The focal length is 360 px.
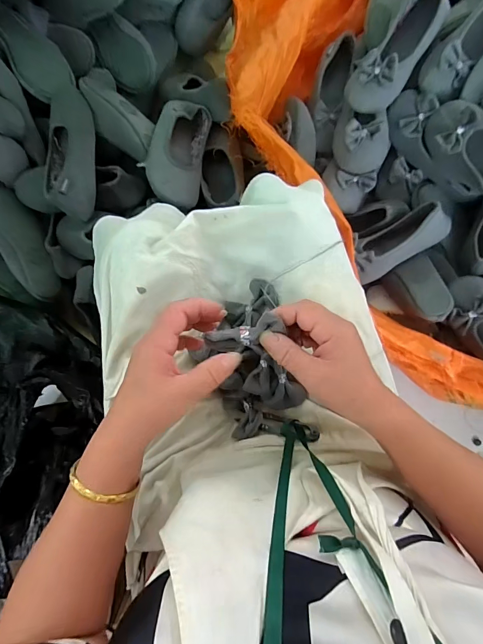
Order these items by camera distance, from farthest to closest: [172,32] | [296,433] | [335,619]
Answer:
1. [172,32]
2. [296,433]
3. [335,619]

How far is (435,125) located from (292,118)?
0.26 meters

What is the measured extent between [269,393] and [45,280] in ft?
1.76

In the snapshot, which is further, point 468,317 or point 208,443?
point 468,317

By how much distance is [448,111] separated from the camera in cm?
64.8

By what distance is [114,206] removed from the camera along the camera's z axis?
0.70m

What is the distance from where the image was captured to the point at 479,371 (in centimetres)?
58.8

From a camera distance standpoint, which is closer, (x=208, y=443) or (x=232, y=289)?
(x=208, y=443)

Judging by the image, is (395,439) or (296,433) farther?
(296,433)

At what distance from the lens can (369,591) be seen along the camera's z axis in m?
0.20

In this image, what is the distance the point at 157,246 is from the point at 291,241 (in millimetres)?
155

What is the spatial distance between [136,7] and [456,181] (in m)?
0.78

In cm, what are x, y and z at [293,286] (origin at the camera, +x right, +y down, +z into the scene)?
(6.0, -4.0, 41.9)

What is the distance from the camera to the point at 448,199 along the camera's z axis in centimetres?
72.1

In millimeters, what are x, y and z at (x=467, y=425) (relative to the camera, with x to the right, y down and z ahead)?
(552, 254, 880)

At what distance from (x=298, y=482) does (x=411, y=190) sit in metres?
0.66

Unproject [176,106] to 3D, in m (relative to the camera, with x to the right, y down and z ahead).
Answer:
(-0.121, -0.400, 0.686)

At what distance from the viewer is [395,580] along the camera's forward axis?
7.46 inches

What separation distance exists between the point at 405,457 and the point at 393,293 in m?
0.45

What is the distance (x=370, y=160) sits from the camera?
0.70 m

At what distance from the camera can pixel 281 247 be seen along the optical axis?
1.419 feet

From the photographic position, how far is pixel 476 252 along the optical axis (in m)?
0.68

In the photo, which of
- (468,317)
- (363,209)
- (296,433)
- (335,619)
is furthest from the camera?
(363,209)
